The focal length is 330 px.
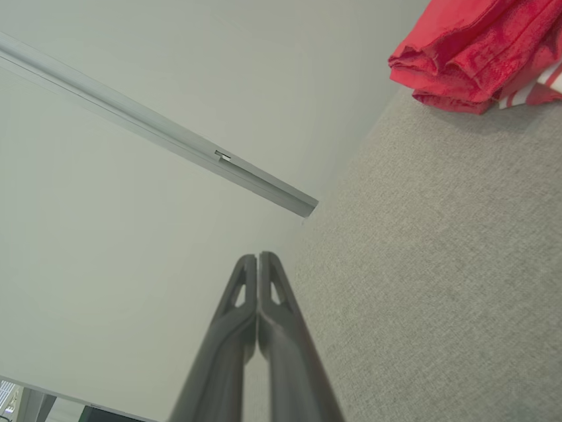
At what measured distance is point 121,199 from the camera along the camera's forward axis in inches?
29.79

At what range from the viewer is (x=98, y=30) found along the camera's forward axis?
60.1 centimetres

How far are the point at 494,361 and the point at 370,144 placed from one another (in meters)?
0.295

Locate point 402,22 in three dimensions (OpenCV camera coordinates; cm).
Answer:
(22.5, -35.2, 64.4)

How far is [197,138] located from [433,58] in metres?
0.578

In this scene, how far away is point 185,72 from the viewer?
0.647 m

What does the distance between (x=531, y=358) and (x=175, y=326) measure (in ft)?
3.103

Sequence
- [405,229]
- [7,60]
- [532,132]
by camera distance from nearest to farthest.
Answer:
1. [532,132]
2. [405,229]
3. [7,60]

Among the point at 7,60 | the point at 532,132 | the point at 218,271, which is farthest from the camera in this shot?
the point at 218,271

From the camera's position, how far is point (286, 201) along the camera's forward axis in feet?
2.639

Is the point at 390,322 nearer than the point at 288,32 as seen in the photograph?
Yes

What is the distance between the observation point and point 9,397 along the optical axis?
1218 mm

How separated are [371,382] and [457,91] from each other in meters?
0.193

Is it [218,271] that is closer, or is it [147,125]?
[147,125]

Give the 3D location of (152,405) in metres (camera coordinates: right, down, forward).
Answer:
(-0.460, 0.700, 1.084)

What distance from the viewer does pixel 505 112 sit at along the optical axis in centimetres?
23.0

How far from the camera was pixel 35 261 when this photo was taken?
803mm

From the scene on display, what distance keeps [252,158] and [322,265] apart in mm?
438

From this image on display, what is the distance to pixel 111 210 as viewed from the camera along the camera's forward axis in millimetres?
767

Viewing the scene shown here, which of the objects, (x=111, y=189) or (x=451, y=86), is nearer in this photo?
(x=451, y=86)

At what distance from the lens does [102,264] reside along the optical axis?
82.7cm

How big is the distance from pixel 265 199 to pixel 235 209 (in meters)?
0.077

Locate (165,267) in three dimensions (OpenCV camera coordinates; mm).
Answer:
(-312, 154, 849)
